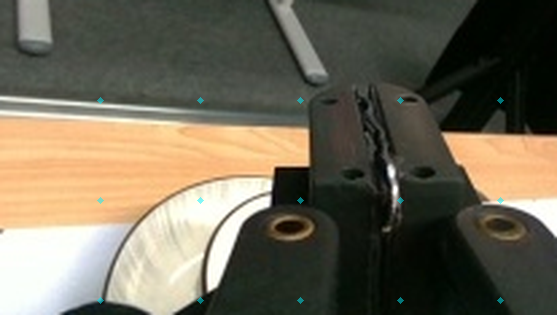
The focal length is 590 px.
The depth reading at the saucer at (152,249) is 279 mm.
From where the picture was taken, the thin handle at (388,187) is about 85 mm away.
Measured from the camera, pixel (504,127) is 1644 mm away.
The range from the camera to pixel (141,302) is 266 mm.
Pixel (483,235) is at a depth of 71 mm.
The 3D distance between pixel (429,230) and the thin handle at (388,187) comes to 8 mm.
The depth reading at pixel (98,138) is 373 mm.
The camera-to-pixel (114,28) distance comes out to 1471 mm.
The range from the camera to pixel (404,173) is 84 mm.
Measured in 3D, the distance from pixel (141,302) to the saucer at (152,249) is 25 mm.
